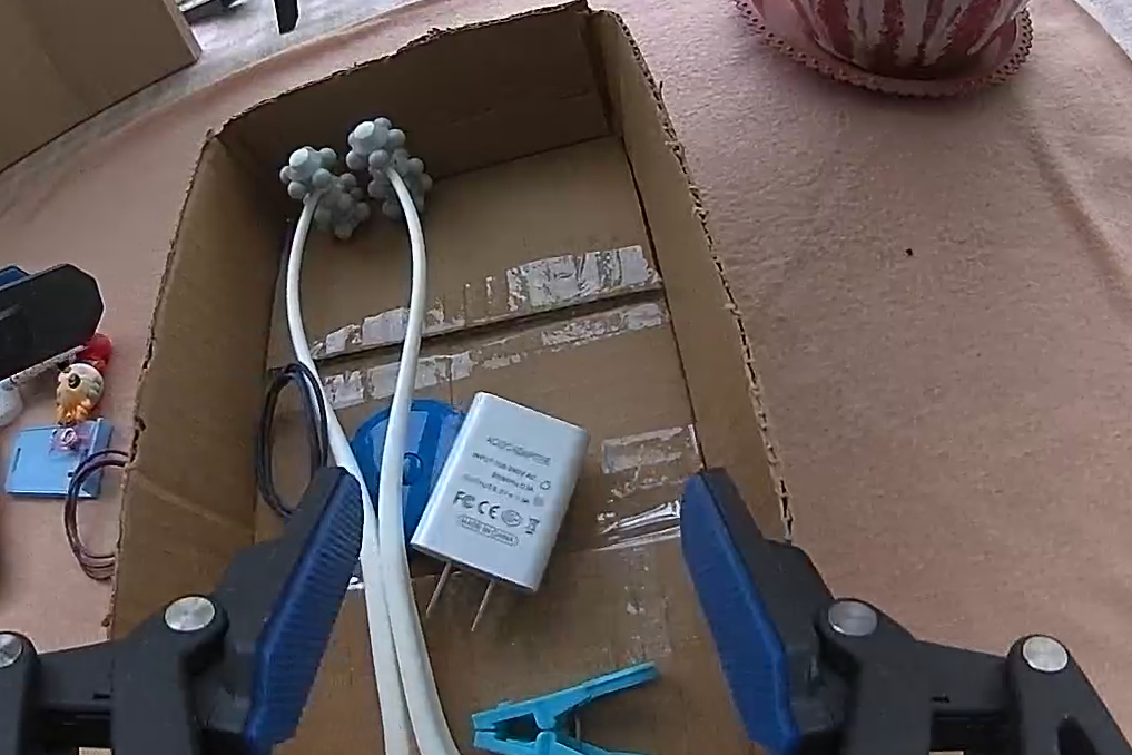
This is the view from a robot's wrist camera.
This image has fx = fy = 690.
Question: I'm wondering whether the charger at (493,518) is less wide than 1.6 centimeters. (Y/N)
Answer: N.

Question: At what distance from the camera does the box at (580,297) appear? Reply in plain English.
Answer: From where the picture was taken, the box at (580,297) is about 23 centimeters away.

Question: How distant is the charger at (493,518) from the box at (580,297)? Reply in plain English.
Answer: Measured in 3D, the distance from the box at (580,297) to the charger at (493,518) is 9 centimeters.

